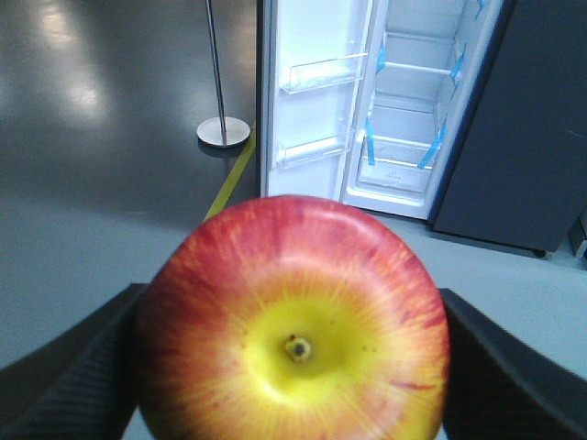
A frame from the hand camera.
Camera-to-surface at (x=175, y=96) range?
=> 8.8 feet
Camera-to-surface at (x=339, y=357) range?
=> 0.3 feet
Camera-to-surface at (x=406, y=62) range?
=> 6.4 feet
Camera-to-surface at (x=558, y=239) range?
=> 5.6 feet
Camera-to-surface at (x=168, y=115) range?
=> 8.2 feet
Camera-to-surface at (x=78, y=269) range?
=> 5.4 feet
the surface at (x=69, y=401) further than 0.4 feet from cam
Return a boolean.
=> false
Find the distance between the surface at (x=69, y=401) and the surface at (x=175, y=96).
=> 9.0 feet
